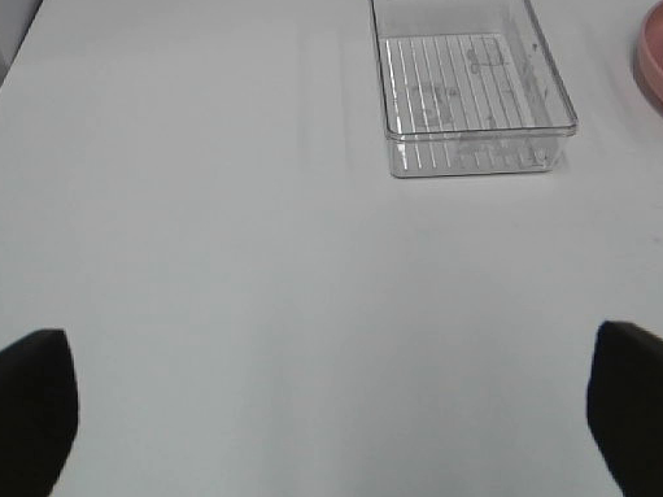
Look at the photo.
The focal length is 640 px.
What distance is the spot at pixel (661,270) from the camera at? About 425 millimetres.
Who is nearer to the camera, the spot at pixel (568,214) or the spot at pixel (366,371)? The spot at pixel (366,371).
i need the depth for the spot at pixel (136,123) About 516 millimetres.
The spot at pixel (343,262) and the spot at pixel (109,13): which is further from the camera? The spot at pixel (109,13).
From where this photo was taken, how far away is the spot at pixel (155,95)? About 536 millimetres.
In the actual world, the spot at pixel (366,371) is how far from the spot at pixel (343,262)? About 80 millimetres.
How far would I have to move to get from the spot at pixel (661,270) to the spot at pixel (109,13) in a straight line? About 525 millimetres.
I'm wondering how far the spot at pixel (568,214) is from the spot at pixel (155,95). About 344 millimetres.
